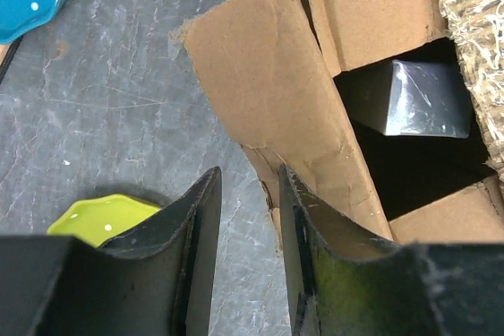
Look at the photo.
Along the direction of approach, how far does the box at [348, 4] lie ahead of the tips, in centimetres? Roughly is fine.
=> 3 centimetres.
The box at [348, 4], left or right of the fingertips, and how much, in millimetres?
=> Right: 35 millimetres.
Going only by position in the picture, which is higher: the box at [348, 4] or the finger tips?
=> The box at [348, 4].
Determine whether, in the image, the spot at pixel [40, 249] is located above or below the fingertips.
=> Below.
